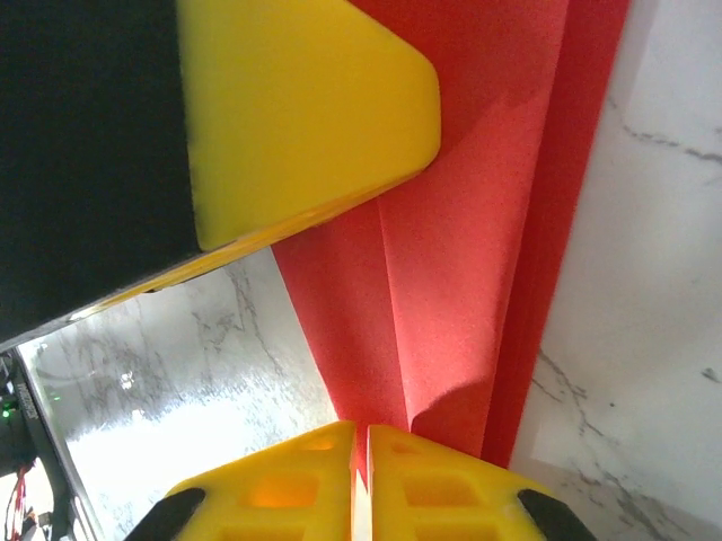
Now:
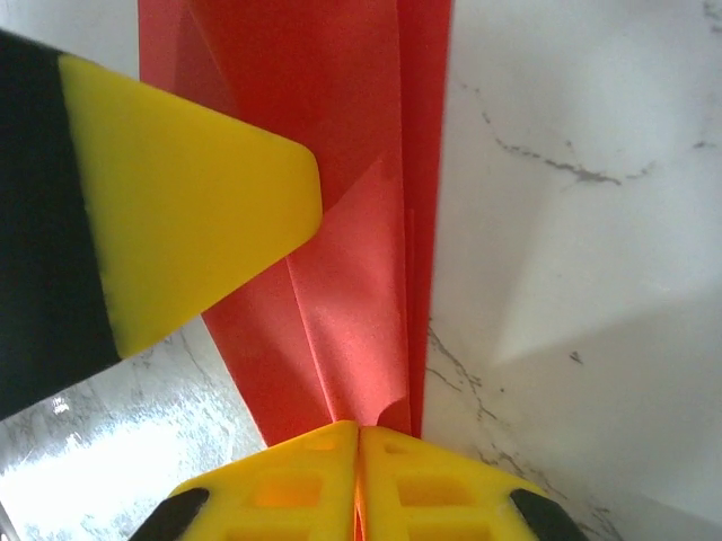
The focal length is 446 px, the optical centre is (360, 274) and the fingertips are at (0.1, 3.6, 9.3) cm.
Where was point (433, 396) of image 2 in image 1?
[528, 405]
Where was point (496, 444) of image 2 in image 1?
[601, 463]
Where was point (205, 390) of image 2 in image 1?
[276, 379]
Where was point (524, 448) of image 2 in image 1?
[634, 470]
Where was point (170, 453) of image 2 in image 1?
[236, 438]
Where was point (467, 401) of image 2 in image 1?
[568, 414]
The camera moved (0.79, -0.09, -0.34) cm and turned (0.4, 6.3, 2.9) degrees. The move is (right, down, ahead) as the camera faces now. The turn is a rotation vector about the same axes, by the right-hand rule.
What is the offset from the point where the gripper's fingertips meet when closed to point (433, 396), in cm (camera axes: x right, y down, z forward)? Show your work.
In image 1: (528, 405)
Lens distortion: small
With the camera's turn undone = (528, 405) rotated by (-0.4, -6.3, -2.9) degrees = (480, 397)
Parallax in x = 480 - 433 = 47 px
Pixels from centre = 480 - 360 = 120 px
Depth = (focal length * move right - pixels from centre * move ahead) / parallax = (446 * 0.79 - 120 * (-0.34)) / 47 = (352.34 - (-40.8)) / 47 = 393.14 / 47 = 8.4 cm
Right of the camera = (x - centre x) * depth / focal length = (433 - 360) * 8.4 / 446 = 1.4 cm
Down from the camera = (y - centre y) * depth / focal length = (396 - 274) * 8.4 / 446 = 2.3 cm
From the fingertips = (right, down, depth) - fingertips = (1.4, 2.3, 8.4) - (0.1, 3.6, 9.3) = (1.3, -1.3, -0.9) cm
Would closing now pinch that exact spot? maybe
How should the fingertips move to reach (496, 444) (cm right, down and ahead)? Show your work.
In image 1: (601, 463)
Lens distortion: small
With the camera's turn undone = (601, 463) rotated by (-0.4, -6.3, -2.9) degrees = (550, 446)
Parallax in x = 550 - 496 = 54 px
Pixels from centre = 550 - 360 = 190 px
Depth = (focal length * move right - pixels from centre * move ahead) / parallax = (446 * 0.79 - 190 * (-0.34)) / 54 = (352.34 - (-64.6)) / 54 = 416.94 / 54 = 7.7 cm
Right of the camera = (x - centre x) * depth / focal length = (496 - 360) * 7.7 / 446 = 2.3 cm
Down from the camera = (y - centre y) * depth / focal length = (444 - 274) * 7.7 / 446 = 2.9 cm
From the fingertips = (right, down, depth) - fingertips = (2.3, 2.9, 7.7) - (0.1, 3.6, 9.3) = (2.2, -0.7, -1.6) cm
Would closing now pinch that exact spot? maybe
